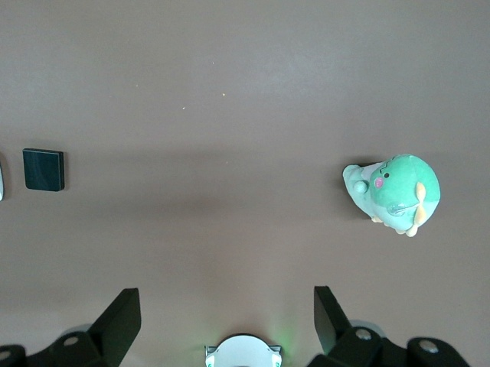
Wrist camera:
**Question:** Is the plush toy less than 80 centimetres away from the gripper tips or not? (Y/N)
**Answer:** Y

